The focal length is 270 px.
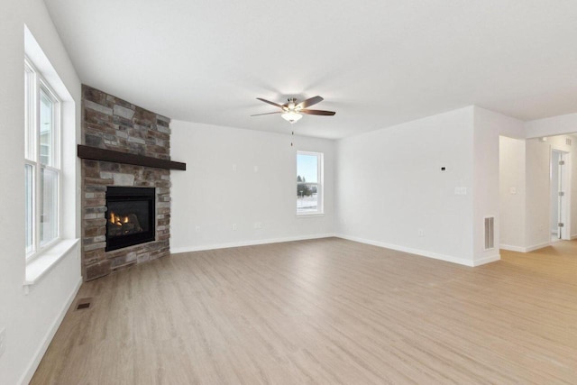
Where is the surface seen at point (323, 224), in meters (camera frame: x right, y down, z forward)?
(0.92, 0.86, 7.25)

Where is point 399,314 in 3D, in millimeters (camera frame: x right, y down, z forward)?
(1118, 1222, 2740)

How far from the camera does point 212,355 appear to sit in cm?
205

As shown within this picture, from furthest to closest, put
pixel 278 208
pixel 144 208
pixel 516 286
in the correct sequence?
1. pixel 278 208
2. pixel 144 208
3. pixel 516 286

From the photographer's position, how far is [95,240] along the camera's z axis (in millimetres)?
3750

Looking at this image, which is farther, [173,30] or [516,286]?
[516,286]

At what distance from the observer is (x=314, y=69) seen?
3113mm

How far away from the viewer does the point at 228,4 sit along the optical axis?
2049 mm

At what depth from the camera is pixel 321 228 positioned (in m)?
7.21

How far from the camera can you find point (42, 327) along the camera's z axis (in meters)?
2.10

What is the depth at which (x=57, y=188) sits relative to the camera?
3035mm

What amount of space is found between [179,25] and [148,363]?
268cm

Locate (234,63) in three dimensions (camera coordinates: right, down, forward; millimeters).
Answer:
(-589, -1417, 3000)

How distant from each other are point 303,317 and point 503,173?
568 cm

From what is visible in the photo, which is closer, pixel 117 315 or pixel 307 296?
pixel 117 315

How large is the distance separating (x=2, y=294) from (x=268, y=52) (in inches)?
106

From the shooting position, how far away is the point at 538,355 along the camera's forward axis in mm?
2041

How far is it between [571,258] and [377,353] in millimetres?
5287

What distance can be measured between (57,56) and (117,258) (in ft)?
9.30

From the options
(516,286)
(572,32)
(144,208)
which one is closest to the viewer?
(572,32)

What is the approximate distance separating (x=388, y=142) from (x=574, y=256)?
3958 millimetres

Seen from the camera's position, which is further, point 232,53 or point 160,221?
point 160,221

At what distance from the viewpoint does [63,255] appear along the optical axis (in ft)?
8.58
